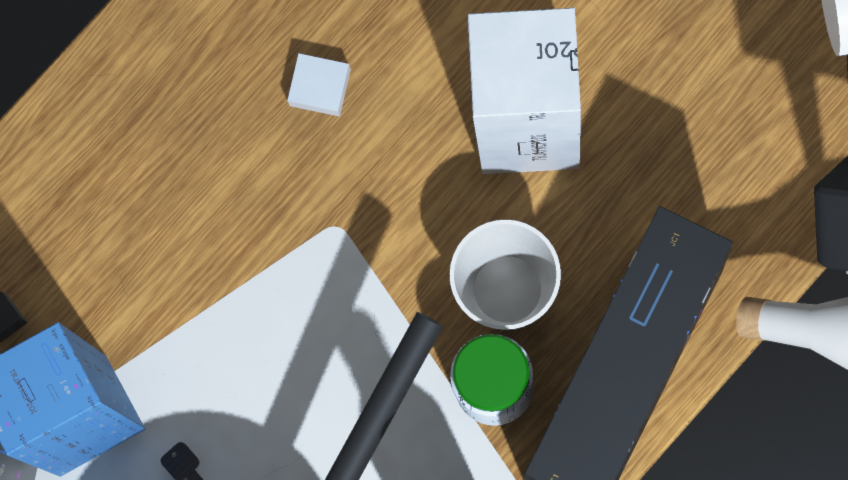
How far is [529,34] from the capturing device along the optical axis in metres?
1.932

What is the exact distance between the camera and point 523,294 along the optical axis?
212.2 cm

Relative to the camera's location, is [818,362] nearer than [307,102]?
No

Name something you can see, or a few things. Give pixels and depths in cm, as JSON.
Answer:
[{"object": "jar", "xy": [492, 379], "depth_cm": 201.6}, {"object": "block", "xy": [319, 85], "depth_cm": 214.0}]

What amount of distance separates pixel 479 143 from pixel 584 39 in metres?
0.180

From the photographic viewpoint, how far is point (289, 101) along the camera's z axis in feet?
7.021

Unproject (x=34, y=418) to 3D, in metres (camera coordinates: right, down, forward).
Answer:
(-0.269, 0.123, 1.921)

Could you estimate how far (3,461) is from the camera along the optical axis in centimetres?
200.0

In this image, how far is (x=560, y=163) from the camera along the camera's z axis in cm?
211.3

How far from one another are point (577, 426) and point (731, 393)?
1.049 m

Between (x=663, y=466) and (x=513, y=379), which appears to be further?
(x=663, y=466)

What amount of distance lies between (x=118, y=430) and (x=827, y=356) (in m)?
0.524

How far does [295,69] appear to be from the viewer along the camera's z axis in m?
2.143

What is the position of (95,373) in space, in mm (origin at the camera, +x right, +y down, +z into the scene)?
(-235, 95, 1988)

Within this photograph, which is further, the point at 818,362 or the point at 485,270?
the point at 818,362

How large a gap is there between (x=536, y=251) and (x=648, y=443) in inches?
6.68

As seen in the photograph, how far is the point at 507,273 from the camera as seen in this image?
212.5cm

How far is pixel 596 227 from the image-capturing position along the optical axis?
2.132m
